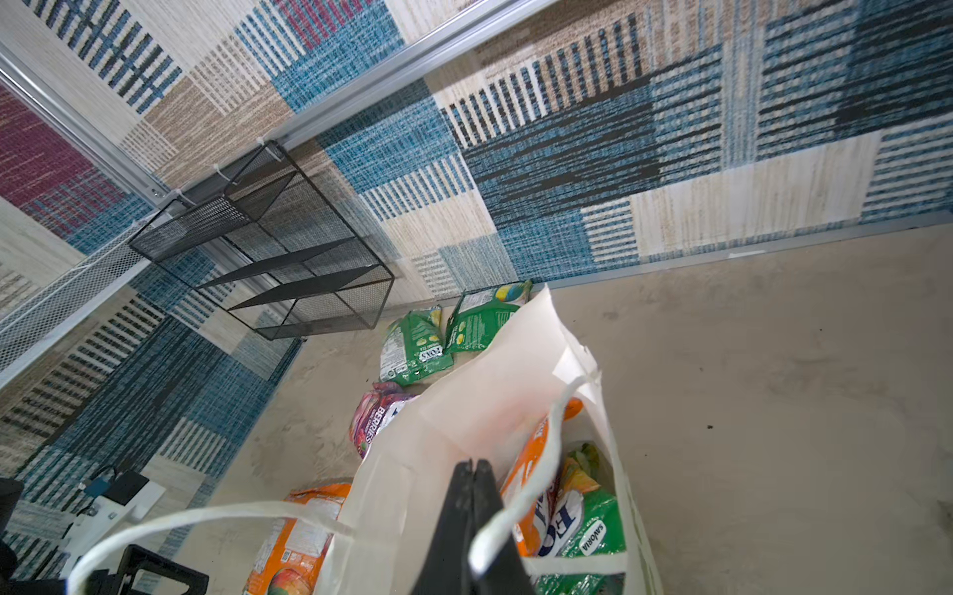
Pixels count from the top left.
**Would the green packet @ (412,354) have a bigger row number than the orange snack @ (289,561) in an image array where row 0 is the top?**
No

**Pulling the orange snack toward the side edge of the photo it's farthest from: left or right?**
Right

